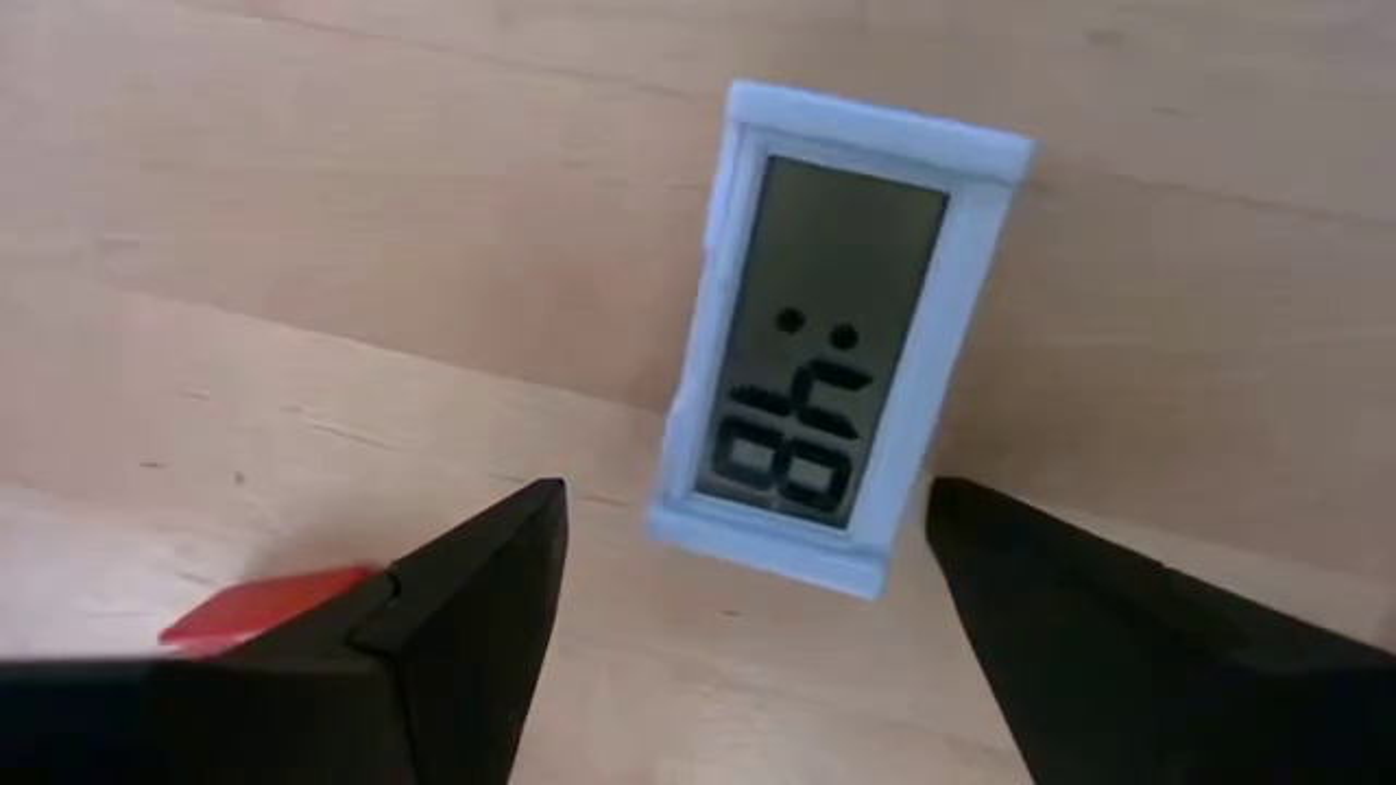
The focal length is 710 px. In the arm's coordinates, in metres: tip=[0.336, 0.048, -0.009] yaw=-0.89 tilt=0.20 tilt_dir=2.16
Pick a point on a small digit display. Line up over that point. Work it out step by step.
Small digit display: pixel (840, 373)
Spot straight below the gripper: (763, 507)
Error right in the picture ≈ 0.010 m
Error up in the picture ≈ 0.025 m
Picture right, in the arm's axes = (cos(yaw), sin(yaw)) = (cos(-0.89), sin(-0.89)) = (0.629, -0.777)
Picture up, in the arm's axes = (-sin(yaw), cos(yaw)) = (0.777, 0.629)
Move = error right · picture right + error up · picture up = 0.010 · (0.629, -0.777) + 0.025 · (0.777, 0.629) = (0.026, 0.008) m
New position = tip + move = (0.336, 0.048) + (0.026, 0.008) = (0.362, 0.056) m
Distance to move = √(0.026² + 0.008²) = 0.027 m
Lined up before the move (within 0.02 m)? 0.027 ≥ 0.02, so no
